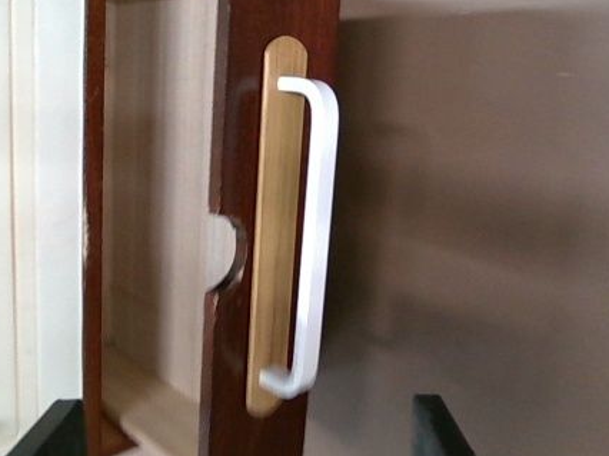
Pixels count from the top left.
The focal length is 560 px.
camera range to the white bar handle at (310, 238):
28 centimetres.
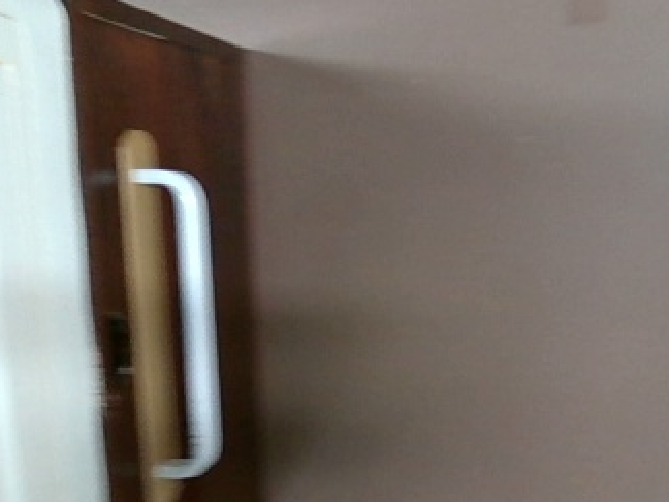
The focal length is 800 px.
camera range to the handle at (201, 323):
45 centimetres.
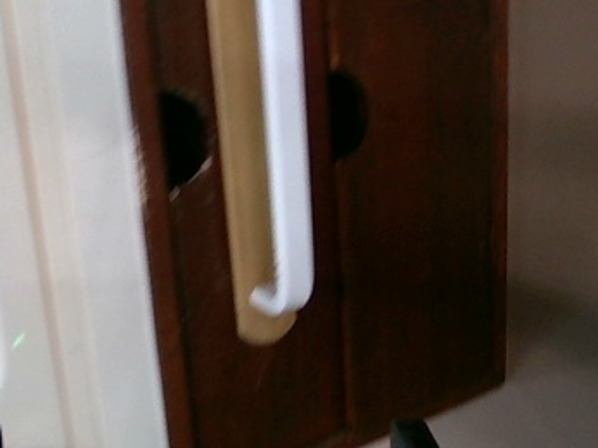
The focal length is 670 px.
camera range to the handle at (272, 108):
25 centimetres.
